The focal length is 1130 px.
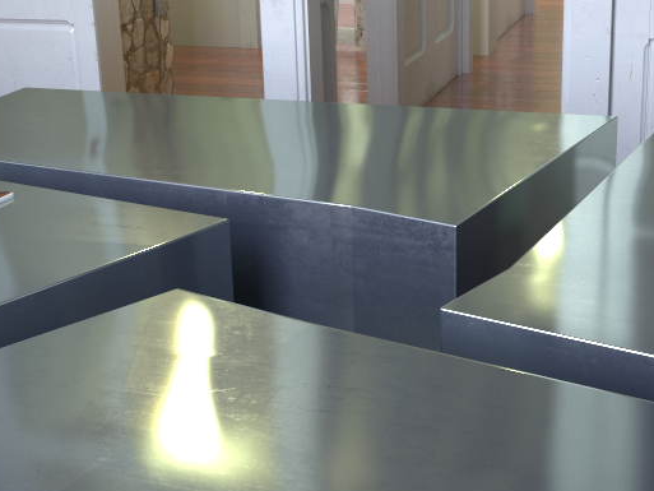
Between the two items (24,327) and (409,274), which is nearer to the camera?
(24,327)

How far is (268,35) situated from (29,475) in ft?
7.31

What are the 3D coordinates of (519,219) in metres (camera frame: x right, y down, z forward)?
(0.27, -0.04, 1.57)

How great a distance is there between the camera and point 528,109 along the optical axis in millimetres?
4620

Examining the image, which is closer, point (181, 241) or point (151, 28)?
point (181, 241)

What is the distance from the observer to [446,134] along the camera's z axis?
70.6 inches

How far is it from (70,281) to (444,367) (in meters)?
0.47

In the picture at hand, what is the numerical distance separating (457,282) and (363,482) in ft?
1.93

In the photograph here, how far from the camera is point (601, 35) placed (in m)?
2.70

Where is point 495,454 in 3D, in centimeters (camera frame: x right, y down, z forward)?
(13, 16, 90)

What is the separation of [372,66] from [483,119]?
92.9 inches

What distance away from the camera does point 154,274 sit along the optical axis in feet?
4.48

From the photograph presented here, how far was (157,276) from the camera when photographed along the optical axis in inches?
53.9

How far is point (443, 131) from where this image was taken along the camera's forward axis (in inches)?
71.2

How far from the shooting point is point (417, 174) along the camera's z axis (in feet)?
5.24

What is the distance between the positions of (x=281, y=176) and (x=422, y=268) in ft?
0.92

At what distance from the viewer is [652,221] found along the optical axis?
4.54ft

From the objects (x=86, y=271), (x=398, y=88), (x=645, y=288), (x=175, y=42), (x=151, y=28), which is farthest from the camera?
(x=175, y=42)

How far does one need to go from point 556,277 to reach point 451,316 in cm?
14

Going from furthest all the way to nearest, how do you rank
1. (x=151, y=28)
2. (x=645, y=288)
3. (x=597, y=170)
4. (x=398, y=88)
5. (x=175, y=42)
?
1. (x=175, y=42)
2. (x=151, y=28)
3. (x=398, y=88)
4. (x=597, y=170)
5. (x=645, y=288)

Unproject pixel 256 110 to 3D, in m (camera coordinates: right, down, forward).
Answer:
(-0.12, -0.24, 1.99)

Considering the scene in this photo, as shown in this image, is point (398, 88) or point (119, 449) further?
point (398, 88)

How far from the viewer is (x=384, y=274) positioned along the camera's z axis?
1.48 meters
